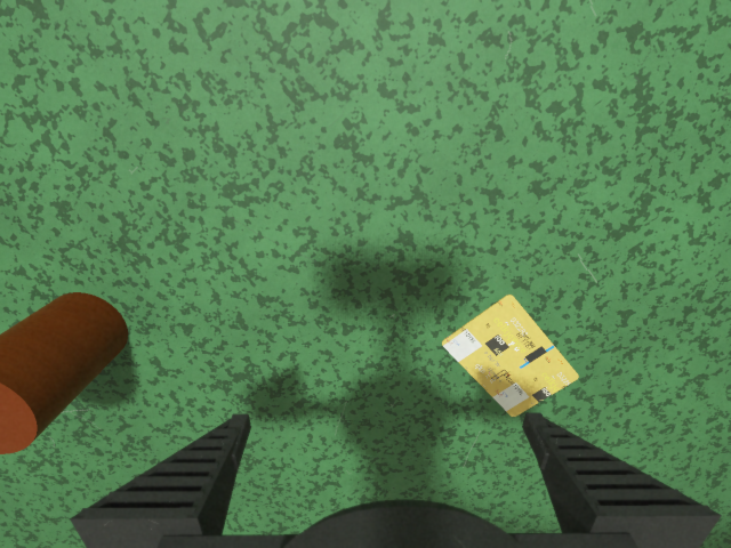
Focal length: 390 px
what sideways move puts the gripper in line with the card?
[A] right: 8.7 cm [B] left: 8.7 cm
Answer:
A
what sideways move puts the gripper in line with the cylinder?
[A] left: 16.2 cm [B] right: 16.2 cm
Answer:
A
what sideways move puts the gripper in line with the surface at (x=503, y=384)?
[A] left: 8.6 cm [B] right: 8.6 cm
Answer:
B
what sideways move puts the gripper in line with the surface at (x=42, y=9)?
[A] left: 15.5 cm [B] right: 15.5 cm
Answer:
A
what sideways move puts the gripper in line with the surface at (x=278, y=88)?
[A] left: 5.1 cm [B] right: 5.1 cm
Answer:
A
